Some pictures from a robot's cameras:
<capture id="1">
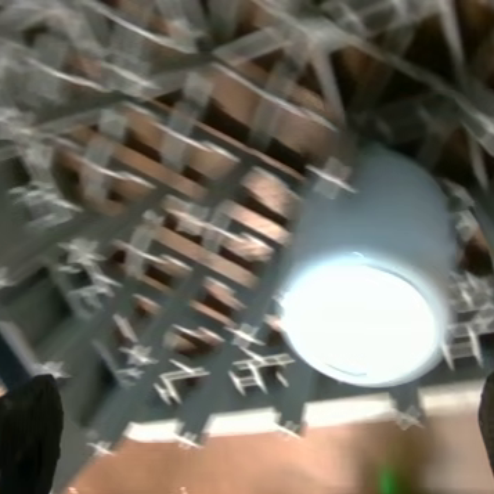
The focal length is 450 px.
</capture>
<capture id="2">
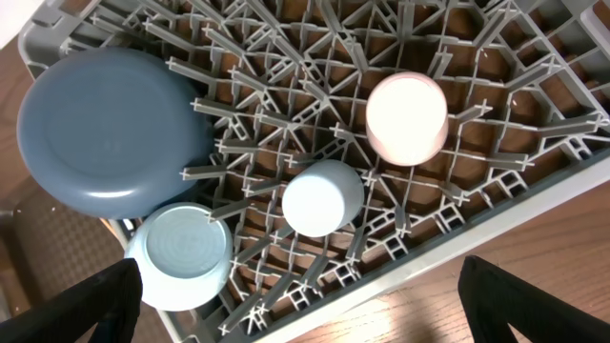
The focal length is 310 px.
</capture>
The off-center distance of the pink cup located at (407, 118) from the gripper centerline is 7.7 cm right.
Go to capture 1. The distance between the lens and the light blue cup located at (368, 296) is 14.5 cm.
